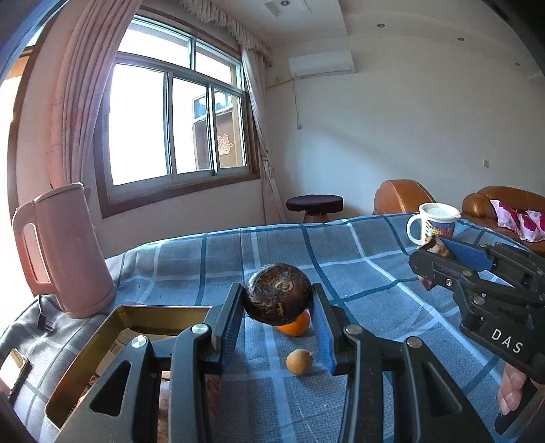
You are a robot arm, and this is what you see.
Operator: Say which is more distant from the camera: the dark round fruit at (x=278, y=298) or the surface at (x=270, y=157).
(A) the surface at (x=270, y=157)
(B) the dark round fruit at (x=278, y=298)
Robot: (A)
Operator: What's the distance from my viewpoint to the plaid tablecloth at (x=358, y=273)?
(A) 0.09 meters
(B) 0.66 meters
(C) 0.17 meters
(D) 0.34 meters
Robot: (D)
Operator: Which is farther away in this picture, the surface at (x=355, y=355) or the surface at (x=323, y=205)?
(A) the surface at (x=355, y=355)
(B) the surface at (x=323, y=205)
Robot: (B)
